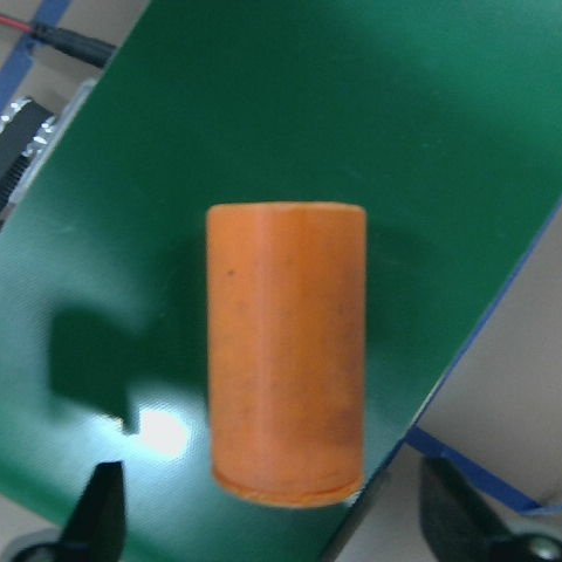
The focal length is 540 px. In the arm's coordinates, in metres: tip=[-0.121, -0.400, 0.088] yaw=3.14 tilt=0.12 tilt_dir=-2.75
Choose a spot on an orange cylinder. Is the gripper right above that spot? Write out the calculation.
Orange cylinder: at (287, 262)
Spot straight below the gripper: (268, 477)
Gap right in the picture ≈ 0.004 m
Gap up in the picture ≈ 0.064 m
Picture right, in the arm's axes = (cos(yaw), sin(yaw)) = (cos(3.14), sin(3.14)) = (-1.000, 0.002)
Picture up, in the arm's axes = (-sin(yaw), cos(yaw)) = (-0.002, -1.000)
Move = gap right × picture right + gap up × picture up = 0.004 × (-1.000, 0.002) + 0.064 × (-0.002, -1.000) = (-0.004, -0.064) m
Goal = tip + move = (-0.121, -0.400) + (-0.004, -0.064) = (-0.125, -0.464) m
Distance to move = √((-0.004)² + (-0.064)²) = 0.064 m
Lined up (within 0.02 m)? 0.064 ≥ 0.02, so no
